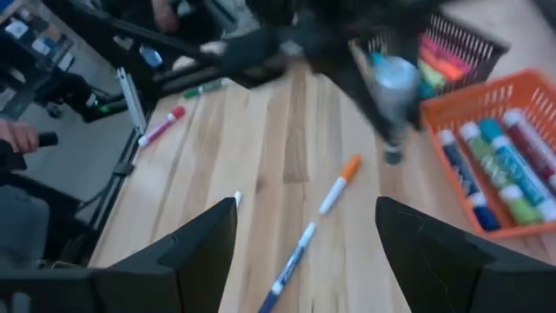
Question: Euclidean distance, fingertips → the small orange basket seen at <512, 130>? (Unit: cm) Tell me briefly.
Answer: 30.0 centimetres.

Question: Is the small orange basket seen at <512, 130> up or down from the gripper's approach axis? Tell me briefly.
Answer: The gripper should go down.

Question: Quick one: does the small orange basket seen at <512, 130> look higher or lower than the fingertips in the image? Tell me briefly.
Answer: The small orange basket seen at <512, 130> is higher in the image.

